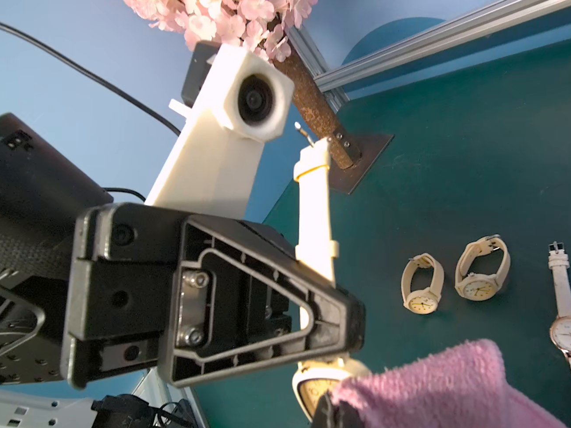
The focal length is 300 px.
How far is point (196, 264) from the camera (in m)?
0.117
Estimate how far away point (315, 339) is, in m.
0.098
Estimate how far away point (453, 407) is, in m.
0.100
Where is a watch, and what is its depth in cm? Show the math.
Pixel: (474, 286)
Opposite edges: (468, 299), (497, 234)
Size in pixels = √((497 − 468)² + (299 − 234)²) = 71 px
Actual size ≈ 7.6 cm
Distance = focal length × actual size ÷ size in pixels = 300 × 7.6 ÷ 71 = 32.1 cm
